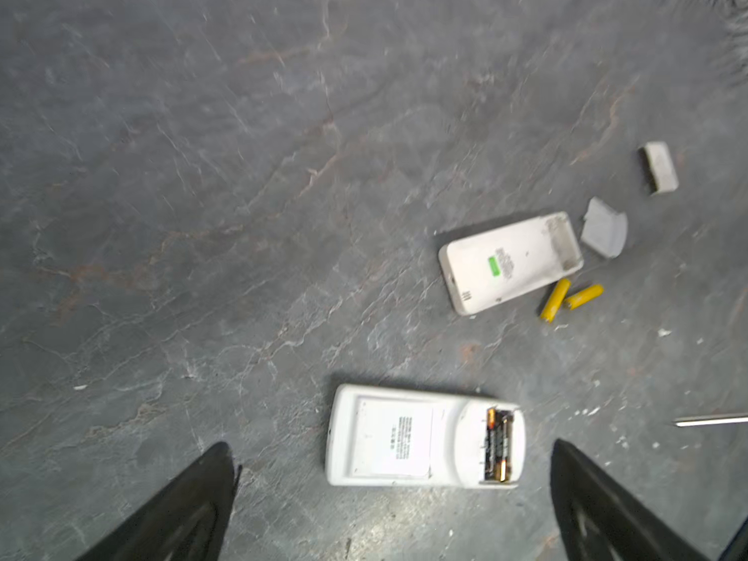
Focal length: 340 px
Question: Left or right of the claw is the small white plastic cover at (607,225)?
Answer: It's right for the small white plastic cover at (607,225).

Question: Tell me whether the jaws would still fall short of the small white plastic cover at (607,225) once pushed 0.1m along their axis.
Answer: Yes.

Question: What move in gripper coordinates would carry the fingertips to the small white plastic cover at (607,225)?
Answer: The fingertips will meet the small white plastic cover at (607,225) after a gripper-frame move of 0.224m to the right, 0.033m down and 0.264m forward.

